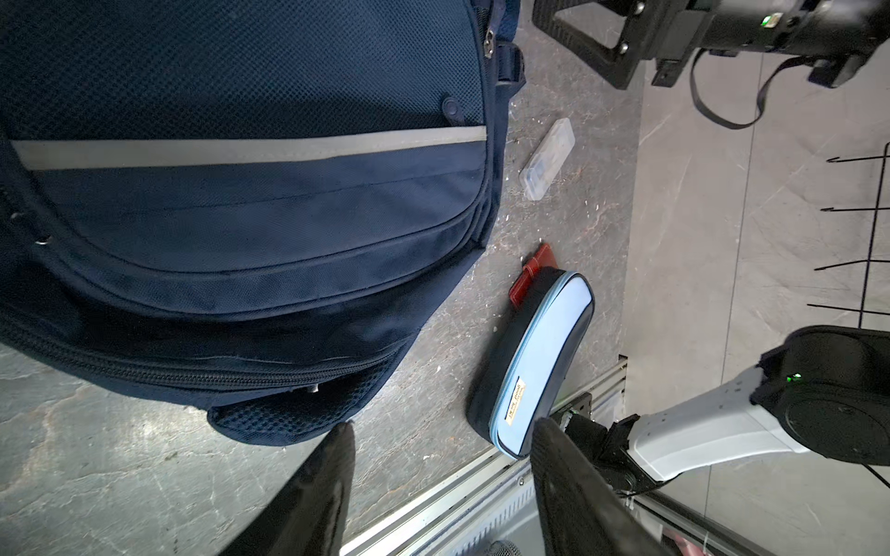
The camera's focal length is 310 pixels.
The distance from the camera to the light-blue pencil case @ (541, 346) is 0.395 m.
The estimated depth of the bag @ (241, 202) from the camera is 0.147 m.
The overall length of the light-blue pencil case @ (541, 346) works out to 0.215 m.
